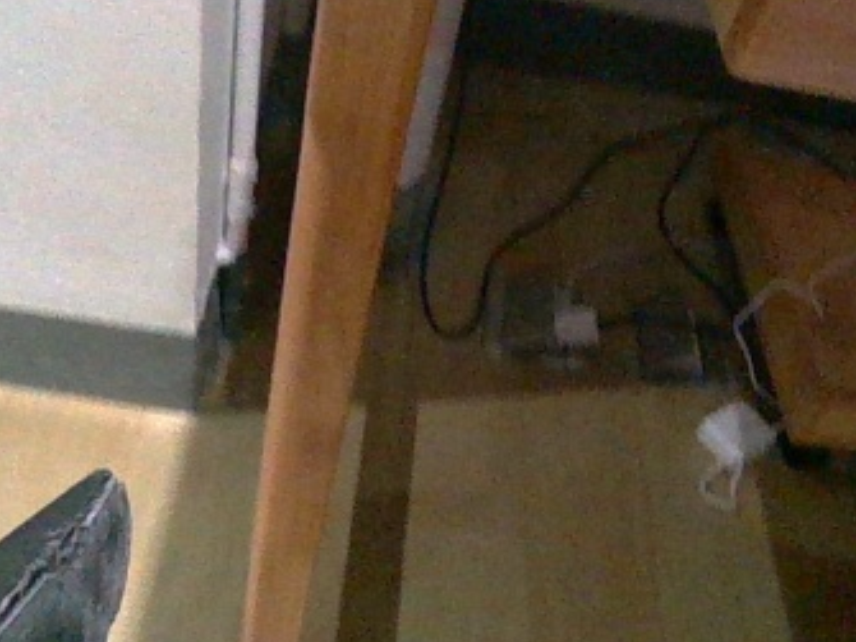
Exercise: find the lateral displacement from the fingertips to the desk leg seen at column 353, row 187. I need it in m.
left 0.043

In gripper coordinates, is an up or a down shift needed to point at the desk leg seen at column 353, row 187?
down

